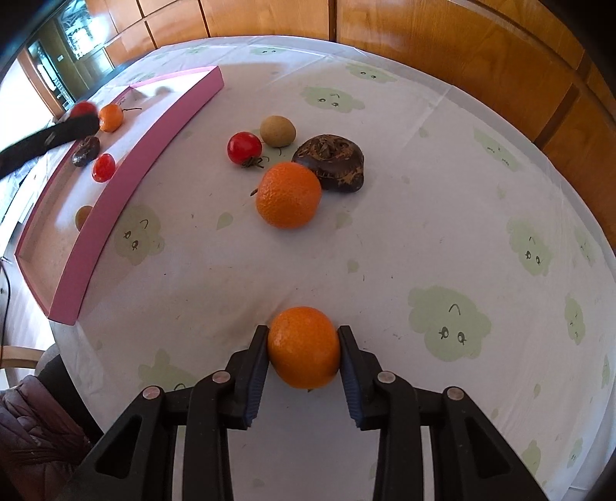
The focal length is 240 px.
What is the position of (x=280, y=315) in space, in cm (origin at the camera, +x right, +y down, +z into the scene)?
(-1.1, 2.2, 11.1)

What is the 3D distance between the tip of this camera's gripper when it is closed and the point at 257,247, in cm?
5.9

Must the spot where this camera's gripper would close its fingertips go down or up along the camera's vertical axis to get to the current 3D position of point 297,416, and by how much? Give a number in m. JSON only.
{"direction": "down", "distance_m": 0.043}

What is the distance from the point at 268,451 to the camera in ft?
0.336

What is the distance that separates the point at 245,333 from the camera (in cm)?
12.6

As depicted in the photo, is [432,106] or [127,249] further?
[432,106]

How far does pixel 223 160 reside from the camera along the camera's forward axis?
0.168 m

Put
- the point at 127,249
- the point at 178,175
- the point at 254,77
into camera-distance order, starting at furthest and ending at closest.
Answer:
the point at 254,77 → the point at 178,175 → the point at 127,249

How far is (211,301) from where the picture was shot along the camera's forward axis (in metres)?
0.132

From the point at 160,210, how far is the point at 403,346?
19.3 centimetres

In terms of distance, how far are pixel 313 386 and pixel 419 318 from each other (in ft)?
0.241

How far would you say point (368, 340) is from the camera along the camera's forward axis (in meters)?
0.123

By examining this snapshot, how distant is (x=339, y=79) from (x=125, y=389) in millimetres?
355

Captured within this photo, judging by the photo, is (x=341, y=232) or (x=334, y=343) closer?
(x=334, y=343)

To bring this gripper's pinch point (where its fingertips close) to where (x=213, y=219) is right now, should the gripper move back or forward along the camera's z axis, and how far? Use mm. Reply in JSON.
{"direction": "forward", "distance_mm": 21}

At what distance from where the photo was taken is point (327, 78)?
208 millimetres

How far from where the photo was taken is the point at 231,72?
22.6cm

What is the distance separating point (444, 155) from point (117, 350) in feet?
0.996

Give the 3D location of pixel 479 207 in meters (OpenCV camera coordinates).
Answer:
(0.143, -0.050, 0.148)

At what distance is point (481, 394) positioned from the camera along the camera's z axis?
10.6 cm

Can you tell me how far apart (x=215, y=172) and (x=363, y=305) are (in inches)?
5.65

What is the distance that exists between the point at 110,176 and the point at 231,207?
0.150m

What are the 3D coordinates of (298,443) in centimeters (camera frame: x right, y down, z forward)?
(-0.3, 9.6, 10.4)

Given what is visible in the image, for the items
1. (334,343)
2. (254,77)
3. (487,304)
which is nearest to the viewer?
(334,343)

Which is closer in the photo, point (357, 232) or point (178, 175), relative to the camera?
point (357, 232)

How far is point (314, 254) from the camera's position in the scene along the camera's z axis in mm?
140

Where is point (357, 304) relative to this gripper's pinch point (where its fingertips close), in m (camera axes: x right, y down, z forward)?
(0.030, -0.016, 0.001)
